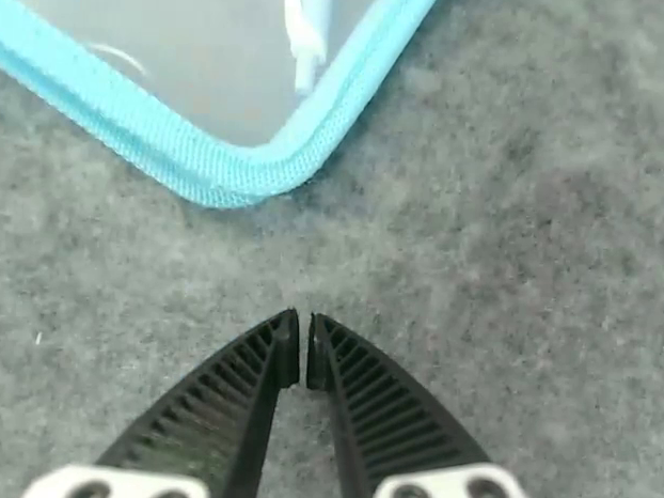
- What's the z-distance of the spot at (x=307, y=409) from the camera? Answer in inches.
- From the viewpoint of this photo, the spot at (x=307, y=409) is 5.2 inches away.
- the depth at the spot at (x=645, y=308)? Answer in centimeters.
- The depth of the spot at (x=645, y=308) is 14.6 centimeters.
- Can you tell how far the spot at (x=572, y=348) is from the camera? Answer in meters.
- The camera sees the spot at (x=572, y=348) at a depth of 0.142 meters.
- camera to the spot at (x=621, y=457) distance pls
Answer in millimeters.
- The estimated depth of the spot at (x=621, y=457) from the camera is 141 millimeters.
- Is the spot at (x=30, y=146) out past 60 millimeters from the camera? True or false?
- True
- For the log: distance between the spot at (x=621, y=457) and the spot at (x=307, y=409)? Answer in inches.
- The distance from the spot at (x=621, y=457) to the spot at (x=307, y=409) is 3.7 inches.
